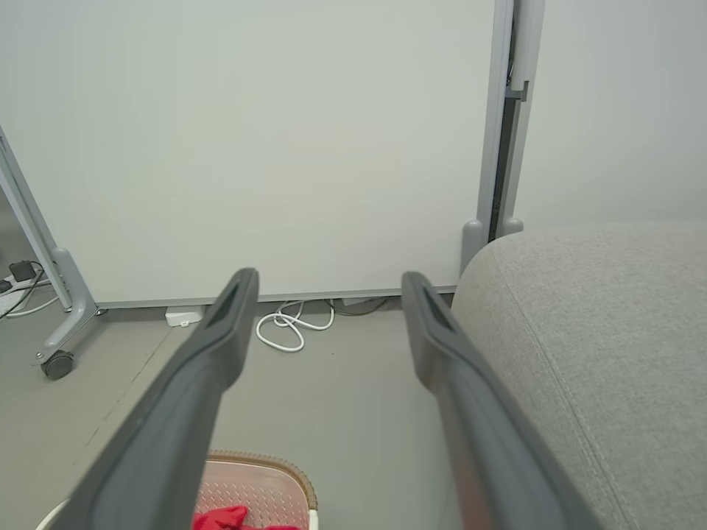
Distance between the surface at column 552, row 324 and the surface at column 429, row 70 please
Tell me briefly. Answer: Close to 48.3 cm.
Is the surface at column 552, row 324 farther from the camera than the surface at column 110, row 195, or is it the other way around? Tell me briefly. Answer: The more distant is the surface at column 110, row 195.
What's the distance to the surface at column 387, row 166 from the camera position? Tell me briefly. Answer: Looks like 69.2 cm.
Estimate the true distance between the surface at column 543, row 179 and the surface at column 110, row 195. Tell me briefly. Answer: I'd say 87.8 cm.
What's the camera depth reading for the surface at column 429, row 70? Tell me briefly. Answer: I'd estimate 60.8 cm.
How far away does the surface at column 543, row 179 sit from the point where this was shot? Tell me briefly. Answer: 70.1 cm from the camera.
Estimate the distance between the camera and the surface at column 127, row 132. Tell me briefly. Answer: Roughly 65.5 cm from the viewpoint.
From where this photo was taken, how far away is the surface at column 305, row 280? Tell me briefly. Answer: 82.5 cm, roughly.
